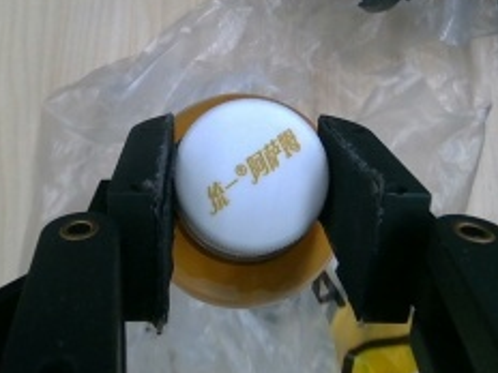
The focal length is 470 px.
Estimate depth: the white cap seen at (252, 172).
about 8.6 centimetres
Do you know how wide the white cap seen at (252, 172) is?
about 2.9 centimetres
